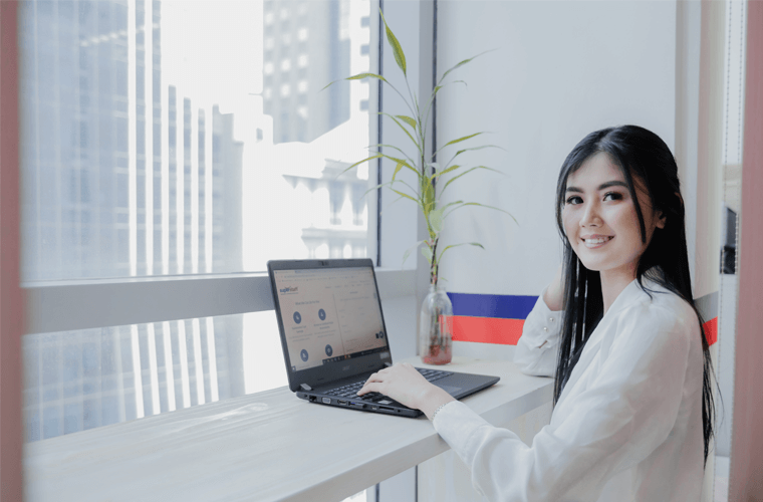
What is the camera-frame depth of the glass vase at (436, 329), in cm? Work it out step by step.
Opposite edges: (436, 285), (433, 364)
Physical span across the line of sight ≈ 22.4 cm
Span in pixels = √((436 − 433)² + (364 − 285)²) = 79 px
Focal length ≈ 580 px
Depth = focal length × physical span ÷ span in pixels = 580 × 22.4 ÷ 79 = 164.5 cm
